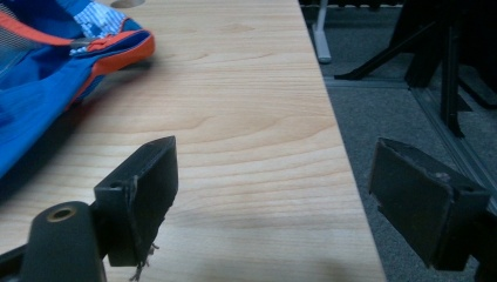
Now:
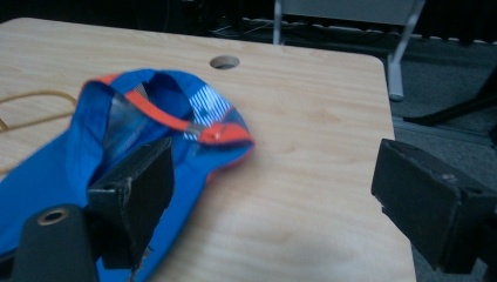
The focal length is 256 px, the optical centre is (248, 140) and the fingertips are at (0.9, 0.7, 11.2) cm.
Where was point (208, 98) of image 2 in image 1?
[97, 12]
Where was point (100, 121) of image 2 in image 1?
out of view
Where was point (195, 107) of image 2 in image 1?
[83, 23]
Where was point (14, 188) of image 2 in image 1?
out of view
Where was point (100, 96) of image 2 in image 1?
out of view
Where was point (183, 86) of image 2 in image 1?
[64, 4]
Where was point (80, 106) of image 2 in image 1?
out of view
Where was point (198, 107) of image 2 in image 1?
[87, 23]
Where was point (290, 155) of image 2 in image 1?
[202, 60]
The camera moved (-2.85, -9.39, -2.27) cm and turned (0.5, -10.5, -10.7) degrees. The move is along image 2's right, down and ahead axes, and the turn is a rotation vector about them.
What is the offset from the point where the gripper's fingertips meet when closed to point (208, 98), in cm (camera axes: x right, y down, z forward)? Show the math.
In image 1: (97, 12)
Lens distortion: small
Without the rotation = (97, 12) rotated by (-0.5, 10.5, 10.7) degrees = (178, 5)
Shift in y = 5 - 98 = -93 px
Pixels from centre = 5 - 140 = -135 px
Depth = (focal length × move down - pixels from centre × move ahead) / shift = (256 × (-9.39) - (-135) × (-2.27)) / (-93) = (-2403.84 - 306.45) / (-93) = -2710.29 / (-93) = 29.1 cm
Right of the camera = (x - centre x) × depth / focal length = (208 - 248) × 29.1 / 256 = -4.5 cm
Down from the camera = (y - centre y) × depth / focal length = (98 - 140) × 29.1 / 256 = -4.8 cm
Offset = (right, down, depth) - fingertips = (-4.5, -4.8, 29.1) - (0.9, 0.7, 11.2) = (-5.4, -5.5, 17.9) cm
Between the fingers? no
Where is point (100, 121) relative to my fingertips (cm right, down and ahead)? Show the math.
In image 1: out of view, so can't triangulate
Estimated depth ≈ 27.1 cm
Right of the camera = (x - centre x) × depth / focal length = (100 - 248) × 27.1 / 256 = -15.7 cm
Down from the camera = (y - centre y) × depth / focal length = (121 - 140) × 27.1 / 256 = -2.0 cm
Offset = (right, down, depth) - fingertips = (-15.7, -2.0, 27.1) - (0.9, 0.7, 11.2) = (-16.6, -2.7, 15.9) cm
Between the fingers? no
